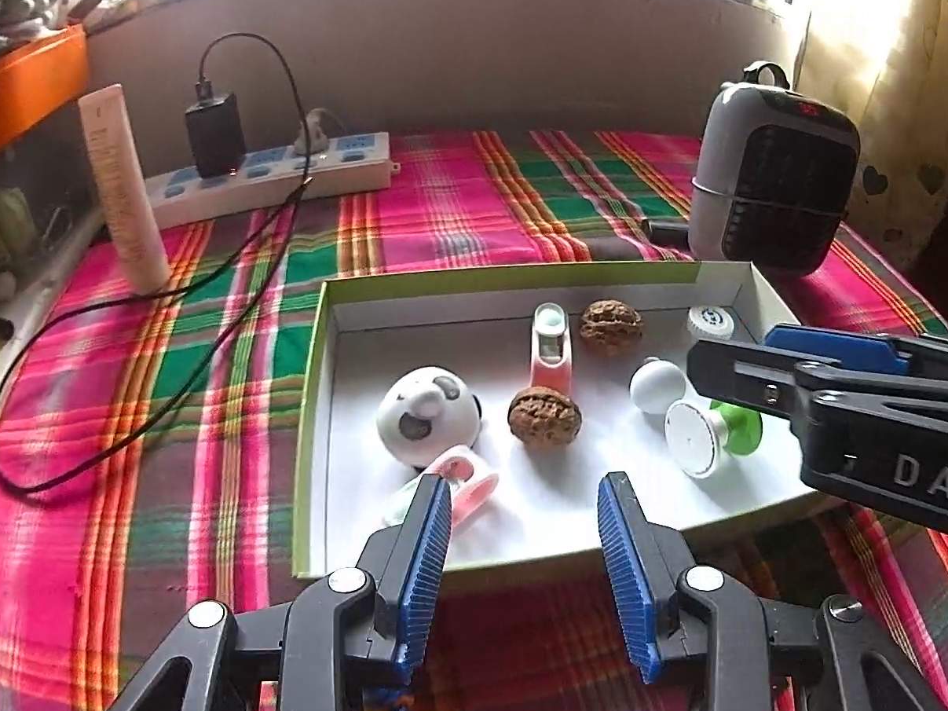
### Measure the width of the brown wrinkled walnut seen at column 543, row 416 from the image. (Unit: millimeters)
about 30 mm

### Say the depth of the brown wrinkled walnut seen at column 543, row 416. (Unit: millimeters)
about 189 mm

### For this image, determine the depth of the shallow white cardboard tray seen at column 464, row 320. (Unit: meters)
about 0.252 m

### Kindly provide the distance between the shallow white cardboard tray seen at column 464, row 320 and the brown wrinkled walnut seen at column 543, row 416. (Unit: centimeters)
about 8.6 cm

